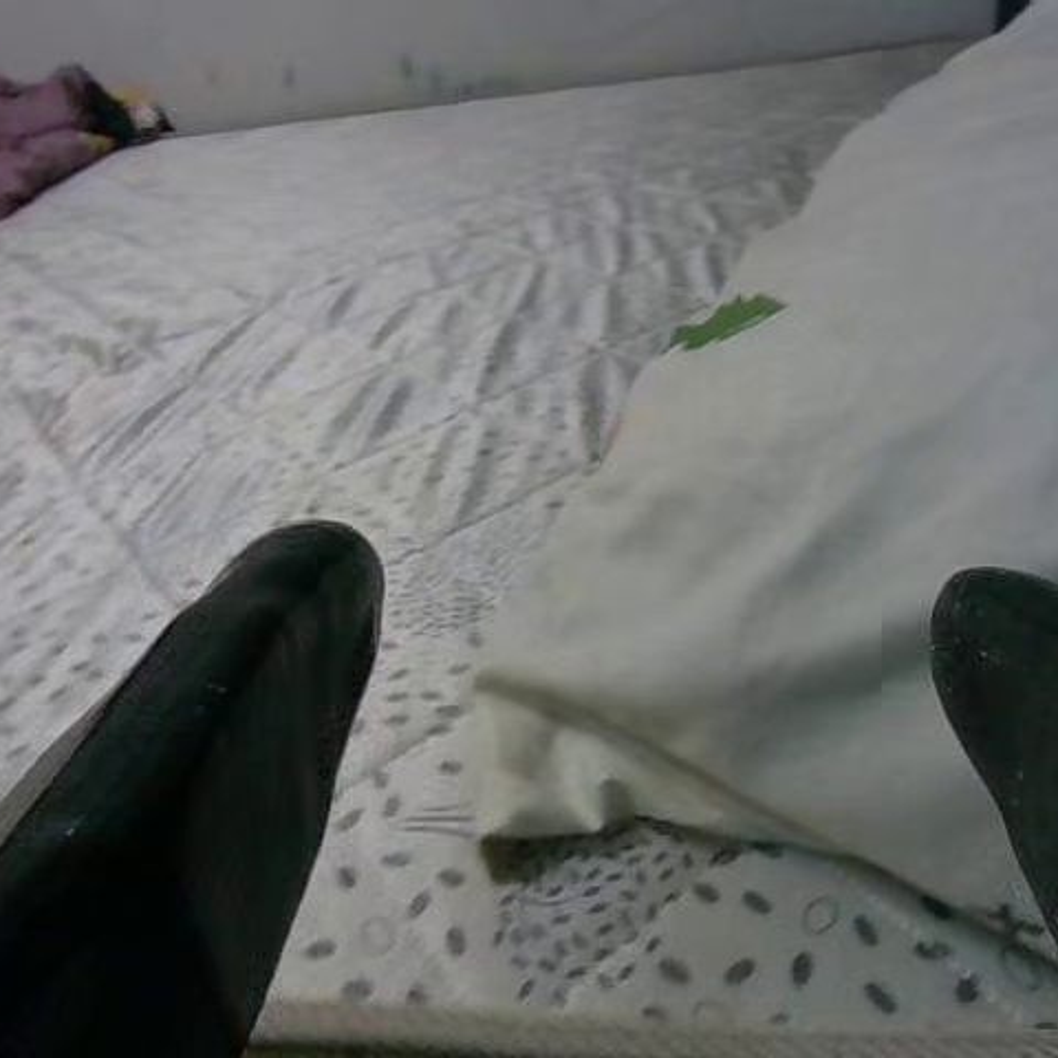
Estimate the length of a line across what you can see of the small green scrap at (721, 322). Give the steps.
Actual size ≈ 3.6 cm
Edges: (673, 347), (772, 298)
Apparent size = √((772 - 673)² + (347 - 298)²) = 110 px
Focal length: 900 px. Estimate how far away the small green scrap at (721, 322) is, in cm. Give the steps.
Distance = focal length · actual size / apparent size = 900 · 3.6 / 110 = 29.5 cm
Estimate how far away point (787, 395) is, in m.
0.26
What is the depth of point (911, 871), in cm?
23.3
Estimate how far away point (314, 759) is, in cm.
8.5
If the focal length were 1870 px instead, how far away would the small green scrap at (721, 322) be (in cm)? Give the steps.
Distance = focal length · actual size / apparent size = 1870 · 3.6 / 110 = 61.2 cm
